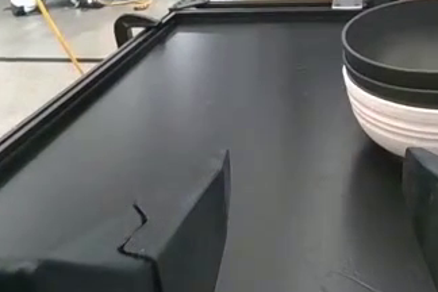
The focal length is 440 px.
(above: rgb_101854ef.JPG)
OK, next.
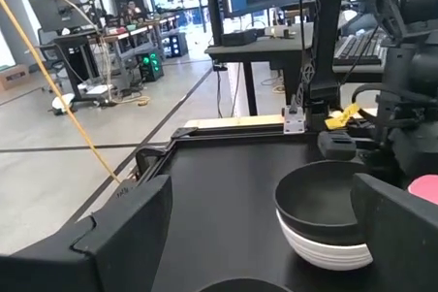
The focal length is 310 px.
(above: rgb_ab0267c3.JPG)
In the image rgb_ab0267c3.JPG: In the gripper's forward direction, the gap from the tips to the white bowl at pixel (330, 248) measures nineteen centimetres.
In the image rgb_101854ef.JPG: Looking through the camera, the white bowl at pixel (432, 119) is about thirty centimetres away.
